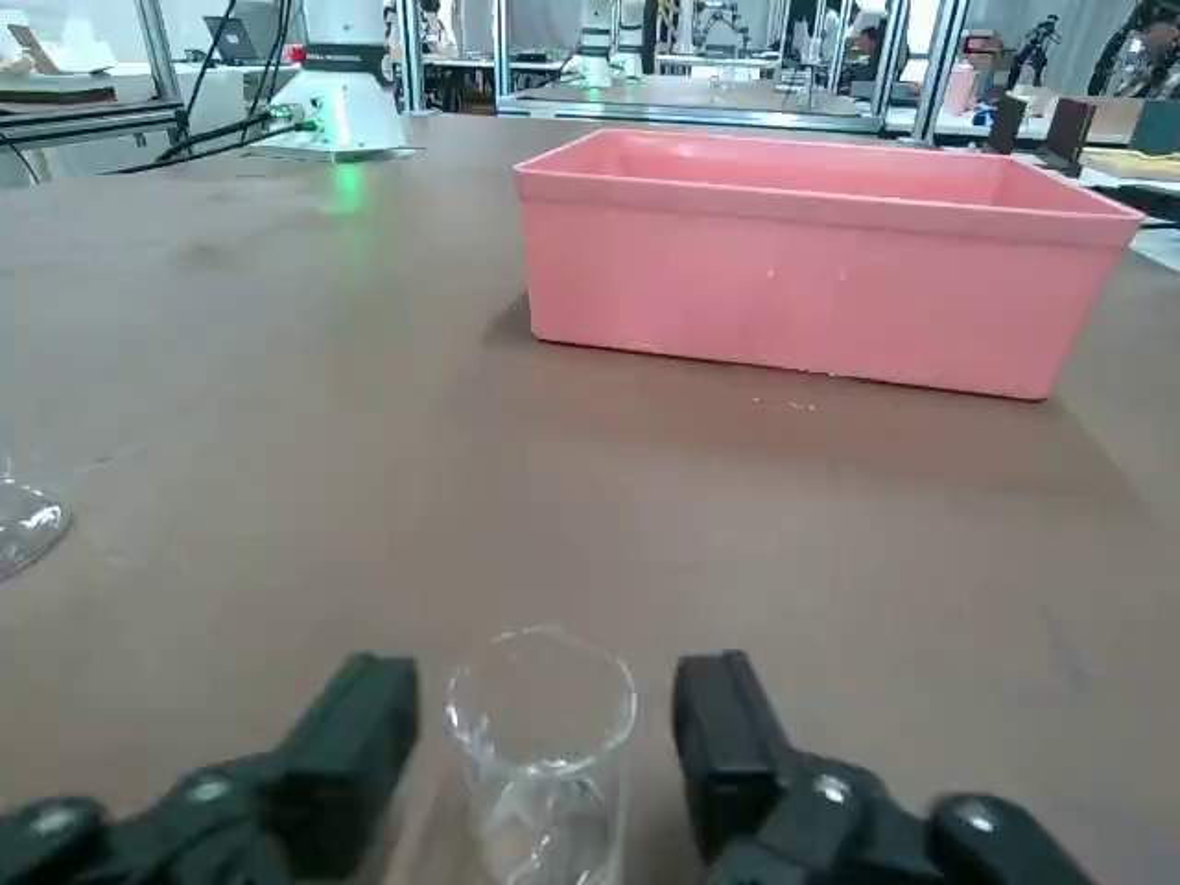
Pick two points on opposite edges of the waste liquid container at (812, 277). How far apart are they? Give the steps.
True size ≈ 30.1 cm
Opposite edges: (522, 217), (1102, 288)
Apparent size = √((1102 − 522)² + (288 − 217)²) = 584 px
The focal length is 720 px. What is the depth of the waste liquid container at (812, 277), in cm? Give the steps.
Depth = focal length × true size ÷ apparent size = 720 × 30.1 ÷ 584 = 37.1 cm
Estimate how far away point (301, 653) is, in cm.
21.4
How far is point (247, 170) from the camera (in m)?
0.943
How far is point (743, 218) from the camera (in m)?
0.372
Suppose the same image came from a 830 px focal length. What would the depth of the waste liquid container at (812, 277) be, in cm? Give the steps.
Depth = focal length × true size ÷ apparent size = 830 × 30.1 ÷ 584 = 42.8 cm
